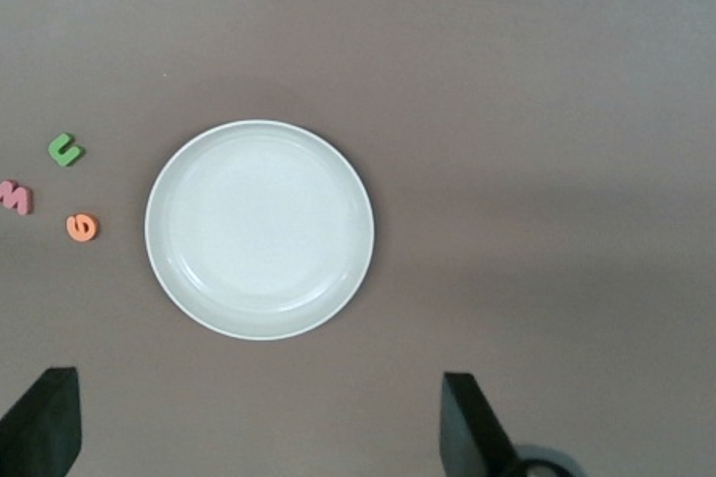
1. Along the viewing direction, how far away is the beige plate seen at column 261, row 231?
554 mm
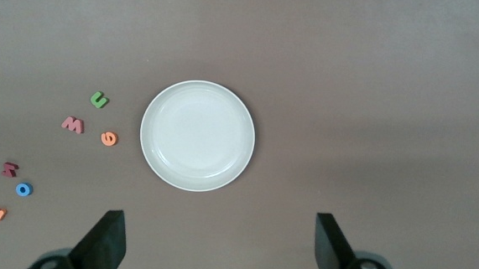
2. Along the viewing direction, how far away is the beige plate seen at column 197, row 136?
583 mm
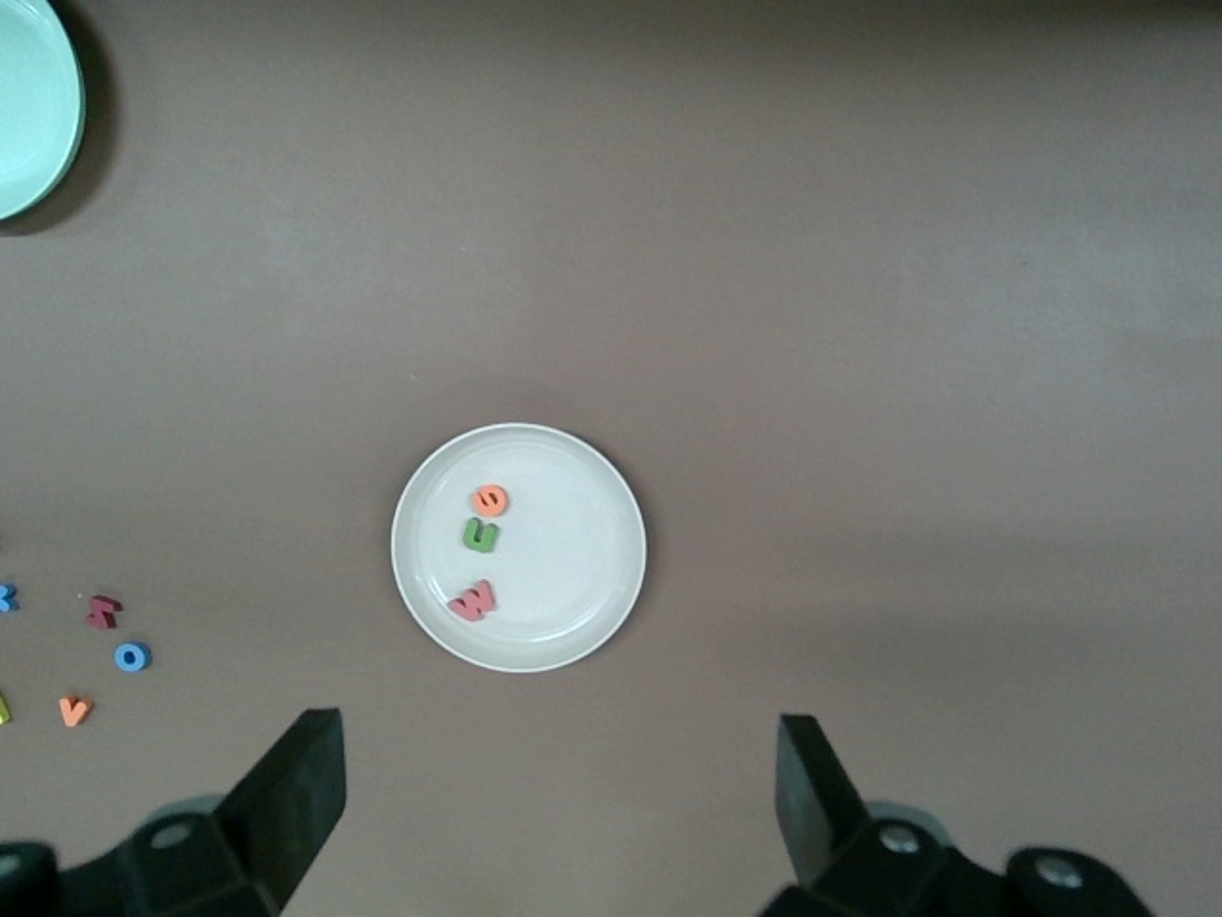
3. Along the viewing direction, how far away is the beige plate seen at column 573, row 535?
590 mm
